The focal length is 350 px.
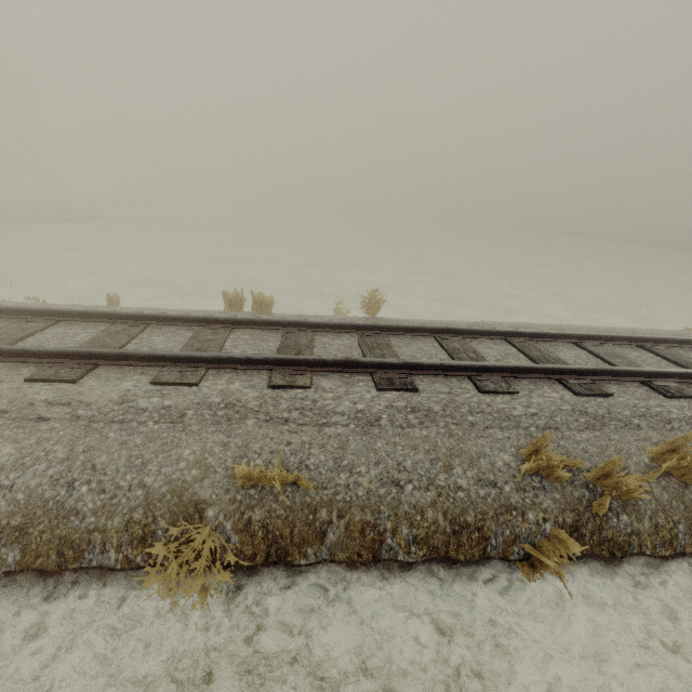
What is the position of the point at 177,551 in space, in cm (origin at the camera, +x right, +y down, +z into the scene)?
(-145, 177, 298)

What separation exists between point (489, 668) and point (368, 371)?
3.20 meters

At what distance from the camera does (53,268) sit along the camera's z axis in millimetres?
13438

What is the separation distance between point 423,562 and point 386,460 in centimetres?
95

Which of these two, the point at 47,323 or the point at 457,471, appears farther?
the point at 47,323

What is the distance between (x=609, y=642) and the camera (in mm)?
3156

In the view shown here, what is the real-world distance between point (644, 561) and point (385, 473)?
106 inches

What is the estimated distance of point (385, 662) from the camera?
2.90 m

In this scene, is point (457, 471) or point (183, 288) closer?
point (457, 471)

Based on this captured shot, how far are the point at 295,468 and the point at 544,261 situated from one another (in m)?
30.4

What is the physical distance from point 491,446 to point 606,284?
867 inches

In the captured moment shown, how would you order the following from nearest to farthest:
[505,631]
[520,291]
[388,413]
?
[505,631] < [388,413] < [520,291]

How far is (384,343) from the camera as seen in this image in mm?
5941

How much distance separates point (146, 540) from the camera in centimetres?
296

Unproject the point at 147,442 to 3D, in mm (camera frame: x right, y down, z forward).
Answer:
(-2025, 988, 3531)

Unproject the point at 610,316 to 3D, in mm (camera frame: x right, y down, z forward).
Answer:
(10745, -1208, 14062)

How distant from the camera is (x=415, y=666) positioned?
2.90 meters

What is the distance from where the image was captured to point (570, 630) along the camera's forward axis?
3.19 m

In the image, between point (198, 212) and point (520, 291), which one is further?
point (198, 212)

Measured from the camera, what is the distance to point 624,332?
27.2 feet

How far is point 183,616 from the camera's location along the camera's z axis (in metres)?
2.93

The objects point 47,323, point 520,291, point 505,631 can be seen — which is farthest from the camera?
point 520,291

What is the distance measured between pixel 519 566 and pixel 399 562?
3.68 ft
